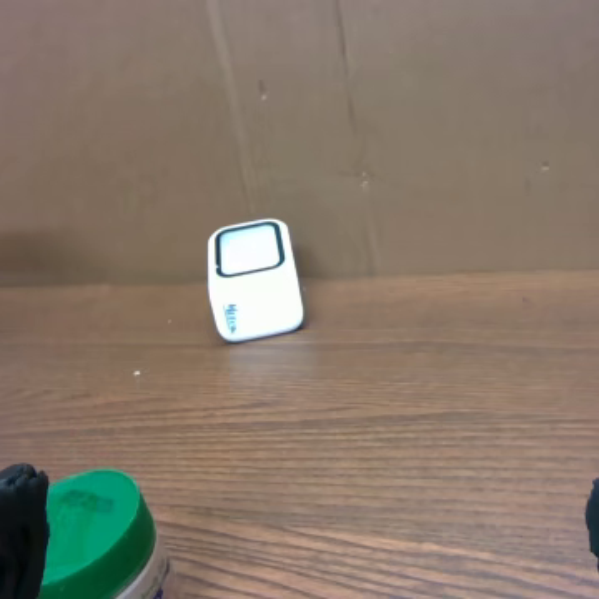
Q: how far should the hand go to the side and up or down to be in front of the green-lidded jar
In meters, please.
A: left 0.093 and down 0.123
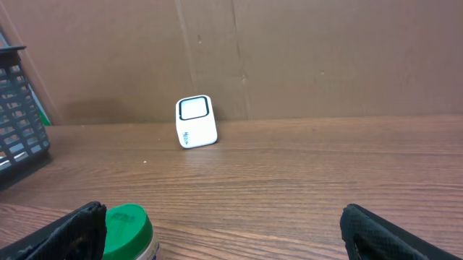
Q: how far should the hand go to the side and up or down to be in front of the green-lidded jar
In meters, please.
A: left 0.093 and down 0.123
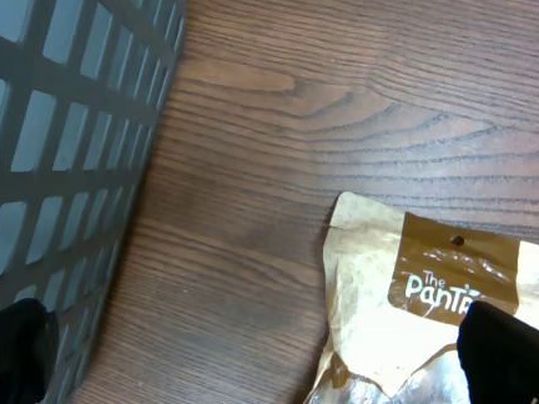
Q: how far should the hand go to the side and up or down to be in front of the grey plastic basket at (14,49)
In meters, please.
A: left 0.072 and up 0.054
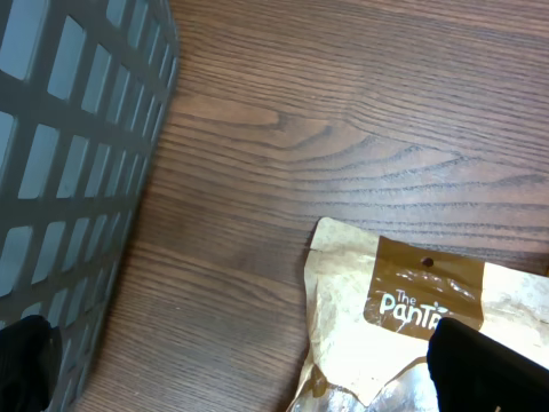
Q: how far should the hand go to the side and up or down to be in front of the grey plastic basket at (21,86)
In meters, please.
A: left 0.072 and up 0.054
